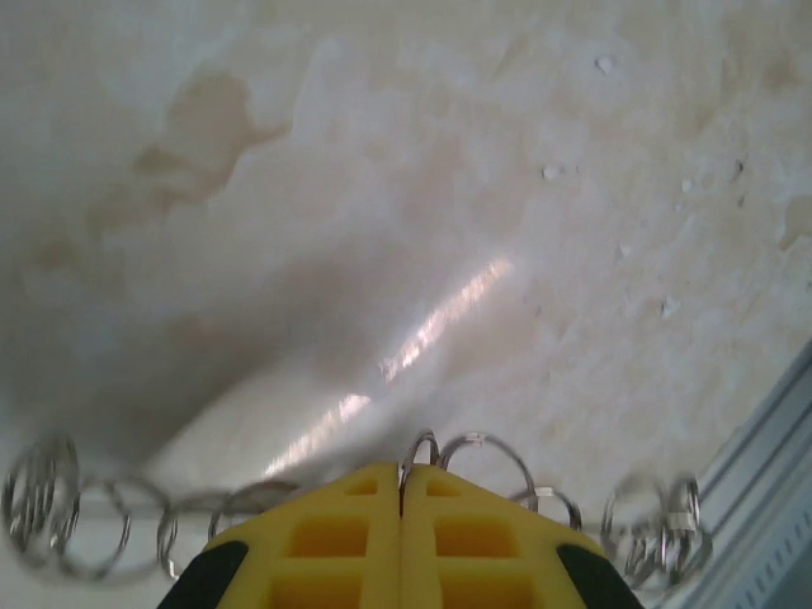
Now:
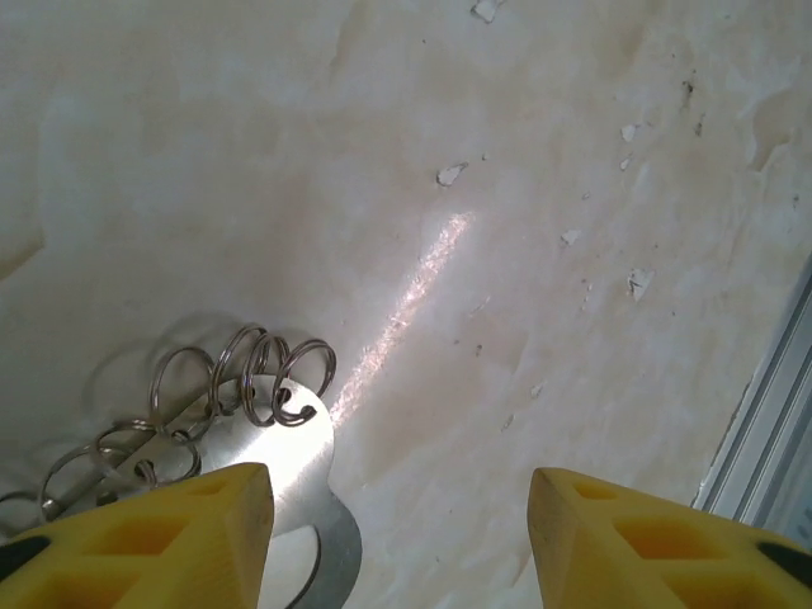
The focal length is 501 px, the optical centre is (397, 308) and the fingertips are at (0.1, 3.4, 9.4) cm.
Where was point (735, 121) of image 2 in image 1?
[771, 204]
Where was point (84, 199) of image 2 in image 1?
[321, 110]
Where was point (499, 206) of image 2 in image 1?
[580, 208]
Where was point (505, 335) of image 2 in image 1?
[560, 308]
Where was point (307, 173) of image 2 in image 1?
[460, 138]
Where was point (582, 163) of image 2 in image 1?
[647, 197]
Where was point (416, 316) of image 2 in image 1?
[503, 271]
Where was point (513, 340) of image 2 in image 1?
[564, 314]
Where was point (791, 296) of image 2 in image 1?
[789, 367]
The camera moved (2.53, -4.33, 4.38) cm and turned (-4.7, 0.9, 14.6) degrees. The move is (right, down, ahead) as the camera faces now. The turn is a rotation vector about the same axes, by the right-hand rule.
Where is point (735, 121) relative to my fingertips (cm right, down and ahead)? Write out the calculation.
In image 1: (771, 204)
Lens distortion: small
Without the rotation = (771, 204) rotated by (4.7, -0.9, -14.6) degrees = (725, 70)
Disparity in y = 70 - 121 = -51 px
Pixels from centre = 70 - 308 = -238 px
Depth = (focal length * move down - pixels from centre * move ahead) / disparity = (501 * (-4.33) - (-238) * 4.38) / (-51) = (-2169.33 - (-1042.44)) / (-51) = -1126.89 / (-51) = 22.1 cm
Right of the camera ≈ 15.1 cm
Down from the camera ≈ -8.4 cm
From the fingertips = (right, down, depth) - fingertips = (15.1, -8.4, 22.1) - (0.1, 3.4, 9.4) = (15.0, -11.8, 12.7) cm
Between the fingers? no
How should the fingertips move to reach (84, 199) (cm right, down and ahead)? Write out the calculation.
In image 1: (321, 110)
Lens distortion: small
Without the rotation = (321, 110) rotated by (4.7, -0.9, -14.6) degrees = (256, 88)
Disparity in x = 256 - 84 = 172 px
Pixels from centre = 256 - 397 = -141 px
Depth = (focal length * move right - pixels from centre * move ahead) / disparity = (501 * 2.53 - (-141) * 4.38) / 172 = (1267.53 - (-617.58)) / 172 = 1885.11 / 172 = 11.0 cm
Right of the camera = (x - centre x) * depth / focal length = (84 - 397) * 11.0 / 501 = -6.9 cm
Down from the camera = (y - centre y) * depth / focal length = (199 - 308) * 11.0 / 501 = -2.4 cm
From the fingertips = (right, down, depth) - fingertips = (-6.9, -2.4, 11.0) - (0.1, 3.4, 9.4) = (-7.0, -5.8, 1.6) cm
Between the fingers? no
